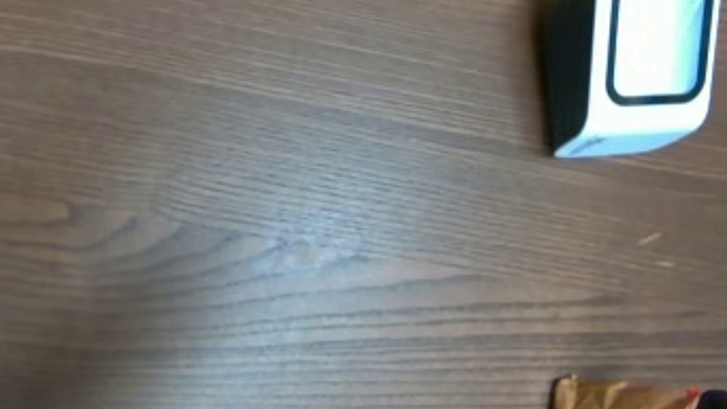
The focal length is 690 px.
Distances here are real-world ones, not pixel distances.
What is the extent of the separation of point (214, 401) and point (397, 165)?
0.190 metres

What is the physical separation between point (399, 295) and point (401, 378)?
0.174ft

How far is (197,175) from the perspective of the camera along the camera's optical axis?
1.402 feet

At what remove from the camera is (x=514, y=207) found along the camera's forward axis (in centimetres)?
48.6

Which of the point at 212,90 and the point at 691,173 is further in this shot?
the point at 691,173

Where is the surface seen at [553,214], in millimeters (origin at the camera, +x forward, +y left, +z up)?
(493, -131, -6)

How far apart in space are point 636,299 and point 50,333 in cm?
39.1

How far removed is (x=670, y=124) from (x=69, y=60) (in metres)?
0.380

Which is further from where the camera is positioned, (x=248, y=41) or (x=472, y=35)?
(x=472, y=35)

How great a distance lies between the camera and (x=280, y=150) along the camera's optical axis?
44.4 centimetres

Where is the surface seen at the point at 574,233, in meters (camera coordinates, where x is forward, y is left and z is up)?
(0.496, -0.146, -0.020)

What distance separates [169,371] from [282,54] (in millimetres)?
213

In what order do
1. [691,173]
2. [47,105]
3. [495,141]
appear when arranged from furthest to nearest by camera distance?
[691,173] > [495,141] > [47,105]

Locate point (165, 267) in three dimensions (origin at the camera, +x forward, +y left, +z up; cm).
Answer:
(41.6, 12.2, -3.8)

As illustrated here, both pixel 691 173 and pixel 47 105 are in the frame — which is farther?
pixel 691 173

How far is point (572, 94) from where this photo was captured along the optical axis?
18.14 inches

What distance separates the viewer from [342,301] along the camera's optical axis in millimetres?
445

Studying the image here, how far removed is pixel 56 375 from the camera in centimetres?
39.3

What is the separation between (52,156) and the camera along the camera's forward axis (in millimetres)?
404

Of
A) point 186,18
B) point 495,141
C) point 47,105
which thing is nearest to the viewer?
point 47,105

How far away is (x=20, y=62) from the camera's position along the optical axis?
1.325ft

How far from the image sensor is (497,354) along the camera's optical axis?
18.54 inches

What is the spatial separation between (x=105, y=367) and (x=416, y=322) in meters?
0.196
